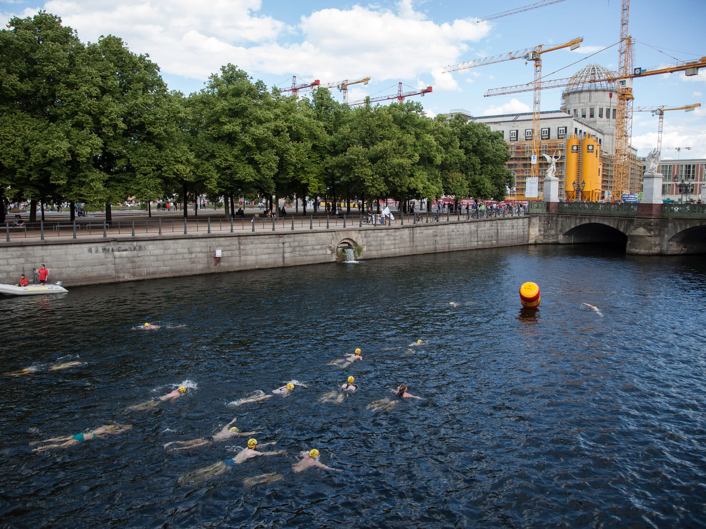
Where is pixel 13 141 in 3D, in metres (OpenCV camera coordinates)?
(-25.65, -9.35, 38.44)

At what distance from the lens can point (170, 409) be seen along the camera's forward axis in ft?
60.8

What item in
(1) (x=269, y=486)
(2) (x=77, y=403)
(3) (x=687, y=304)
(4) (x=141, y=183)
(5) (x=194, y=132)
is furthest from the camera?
(5) (x=194, y=132)

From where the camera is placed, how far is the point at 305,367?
74.3 ft

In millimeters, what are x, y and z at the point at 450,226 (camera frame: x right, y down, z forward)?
(12187, -4767, 63594)

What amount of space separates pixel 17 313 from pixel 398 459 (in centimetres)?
2627

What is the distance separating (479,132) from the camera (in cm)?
7712

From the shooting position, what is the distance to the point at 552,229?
7181 centimetres

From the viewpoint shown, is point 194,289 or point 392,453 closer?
point 392,453

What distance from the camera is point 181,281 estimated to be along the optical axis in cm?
4066

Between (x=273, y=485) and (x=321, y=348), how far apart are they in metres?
10.9

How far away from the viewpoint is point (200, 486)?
1430 centimetres

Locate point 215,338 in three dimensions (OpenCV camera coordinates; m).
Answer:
(-7.16, 3.85, 26.47)

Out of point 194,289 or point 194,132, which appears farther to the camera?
point 194,132

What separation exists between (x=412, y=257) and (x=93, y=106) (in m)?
34.4

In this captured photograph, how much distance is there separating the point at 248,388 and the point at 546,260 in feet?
143

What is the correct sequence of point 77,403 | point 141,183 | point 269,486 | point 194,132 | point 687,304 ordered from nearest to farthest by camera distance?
point 269,486 → point 77,403 → point 687,304 → point 141,183 → point 194,132

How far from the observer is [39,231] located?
39.0 meters

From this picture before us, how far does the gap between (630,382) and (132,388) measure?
2049 cm

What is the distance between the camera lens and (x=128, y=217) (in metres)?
67.9

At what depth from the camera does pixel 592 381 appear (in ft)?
70.4

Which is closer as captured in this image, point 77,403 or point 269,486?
point 269,486

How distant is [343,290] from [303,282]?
14.2ft
